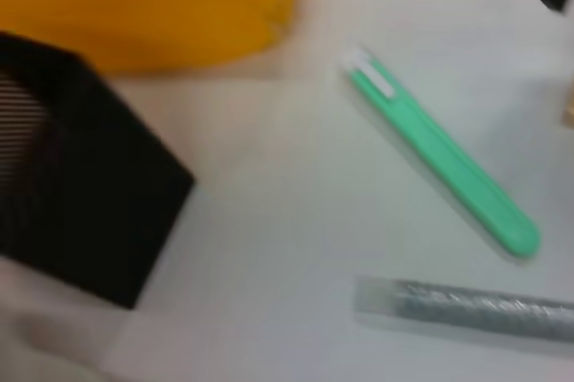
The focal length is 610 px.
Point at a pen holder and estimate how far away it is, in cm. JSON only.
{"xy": [94, 191], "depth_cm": 23.2}
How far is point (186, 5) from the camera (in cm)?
27.0
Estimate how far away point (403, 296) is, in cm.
25.4
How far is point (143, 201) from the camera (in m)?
0.266
